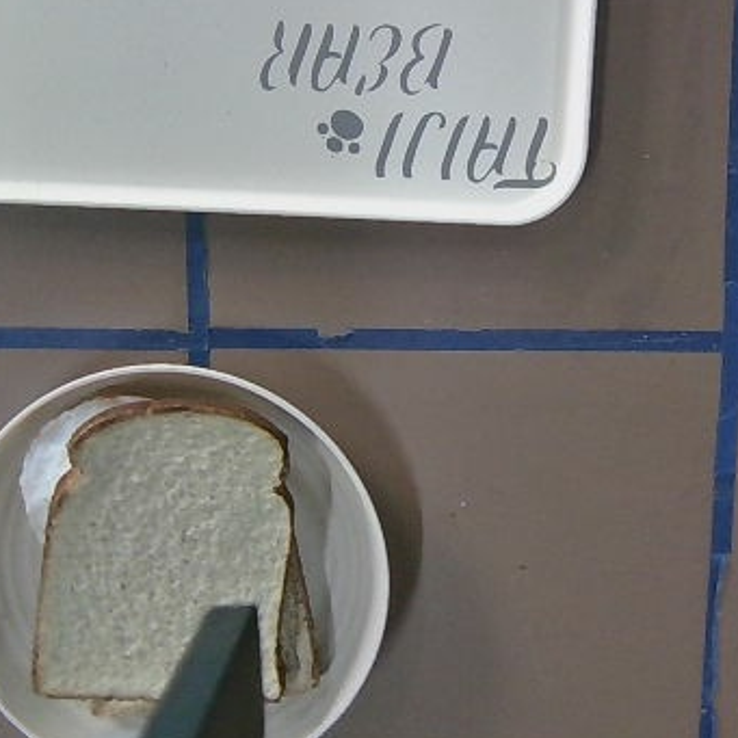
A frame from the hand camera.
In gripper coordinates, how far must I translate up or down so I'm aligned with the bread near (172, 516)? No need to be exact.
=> down 8 centimetres
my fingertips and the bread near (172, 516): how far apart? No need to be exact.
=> 31 centimetres
